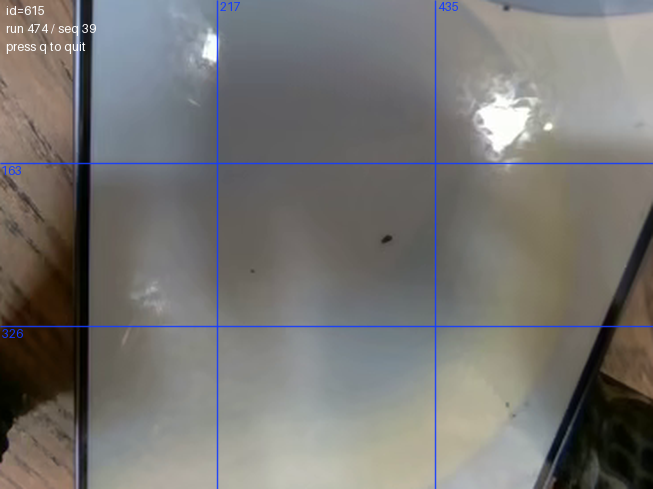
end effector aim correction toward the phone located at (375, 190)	right: 0.5 in; up: 1.4 in
